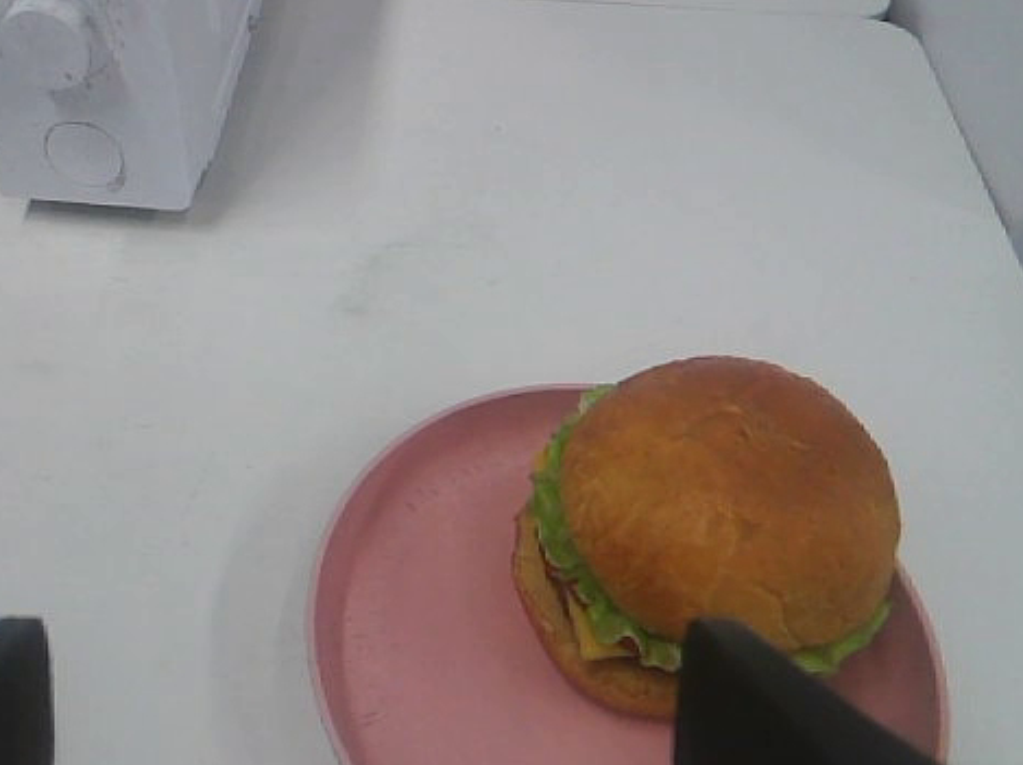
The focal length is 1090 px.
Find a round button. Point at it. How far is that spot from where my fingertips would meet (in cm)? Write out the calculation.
Where the fingertips would meet: at (370, 690), depth ≈ 12.0 cm
Round button: at (86, 155), depth ≈ 50.2 cm
Forward = object depth − fingertip depth = 50.2 − 12.0 = 38.2 cm
Right of the fingertips ≈ -13.0 cm
Down from the fingertips ≈ -14.7 cm
Straight-line distance = √(forward² + right² + down²) = √(38.2² + (-13.0)² + (-14.7)²) = 42.9 cm
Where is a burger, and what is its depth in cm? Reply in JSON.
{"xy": [709, 484], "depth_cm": 31.6}
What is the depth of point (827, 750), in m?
0.091
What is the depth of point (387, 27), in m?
0.667
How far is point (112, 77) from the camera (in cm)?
47.0
